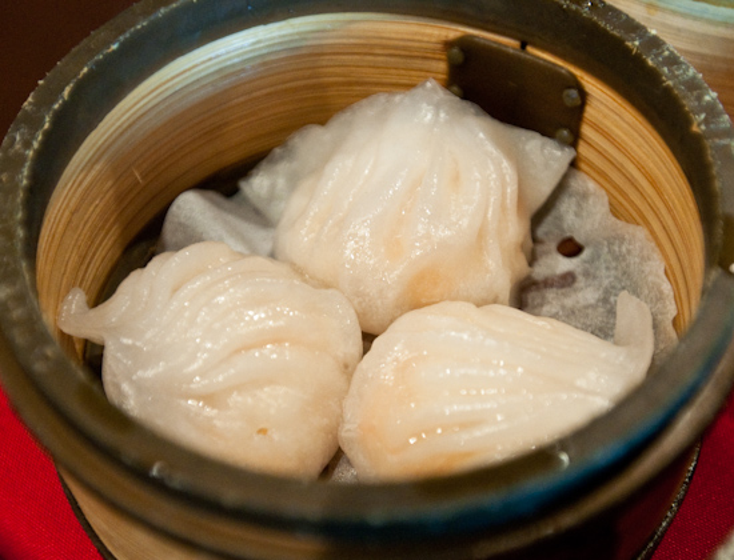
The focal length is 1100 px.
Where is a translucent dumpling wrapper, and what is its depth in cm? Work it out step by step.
Position in the image: (409, 203)
Opposite edges: (259, 208), (555, 184)
Size in the image = √((555 − 259)² + (208 − 184)²) = 297 px
Physical size ≈ 5.9 cm
Depth = focal length × physical size ÷ size in the image = 1100 × 5.9 ÷ 297 = 21.9 cm
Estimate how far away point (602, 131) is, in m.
0.22
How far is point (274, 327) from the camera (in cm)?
19.9
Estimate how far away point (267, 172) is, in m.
0.24
